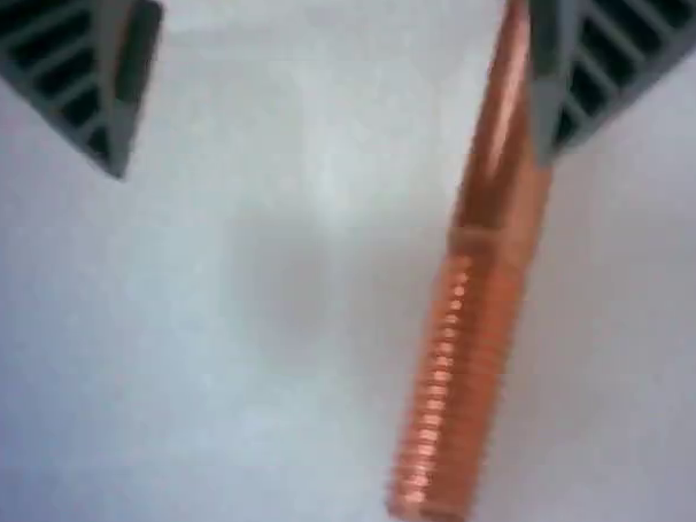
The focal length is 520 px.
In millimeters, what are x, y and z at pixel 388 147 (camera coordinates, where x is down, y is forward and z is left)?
(-28, 131, -10)

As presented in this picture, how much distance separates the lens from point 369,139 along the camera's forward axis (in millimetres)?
130

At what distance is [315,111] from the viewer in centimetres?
12.7

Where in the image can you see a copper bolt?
[476, 333]

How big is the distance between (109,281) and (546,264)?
12.1 centimetres

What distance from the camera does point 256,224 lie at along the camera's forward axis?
5.50 inches

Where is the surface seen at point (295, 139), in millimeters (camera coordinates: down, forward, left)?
(-30, 130, 13)

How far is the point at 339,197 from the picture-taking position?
136mm

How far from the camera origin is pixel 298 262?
14.4 centimetres

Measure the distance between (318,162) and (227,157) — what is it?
0.023 meters

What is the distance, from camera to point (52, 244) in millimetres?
142

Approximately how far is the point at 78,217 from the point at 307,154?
6.4 cm

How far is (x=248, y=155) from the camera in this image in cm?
13.2

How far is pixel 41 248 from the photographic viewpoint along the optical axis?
0.143 m
